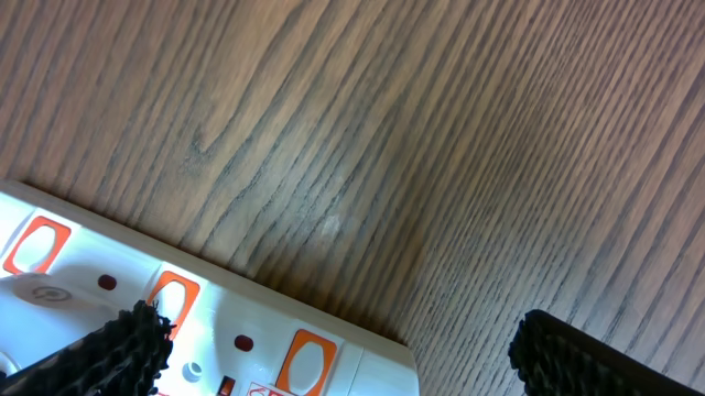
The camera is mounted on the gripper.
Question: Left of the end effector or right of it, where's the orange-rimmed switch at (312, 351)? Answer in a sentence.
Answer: To center on the orange-rimmed switch at (312, 351), the arm must translate left.

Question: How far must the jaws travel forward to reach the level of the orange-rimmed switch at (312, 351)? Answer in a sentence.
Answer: Along the tool axis, the orange-rimmed switch at (312, 351) sits beyond the tool tip by 20 mm.

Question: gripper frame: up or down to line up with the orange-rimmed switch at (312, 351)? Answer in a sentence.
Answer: To aim directly at the orange-rimmed switch at (312, 351), the end effector must shift, in its own frame, down.

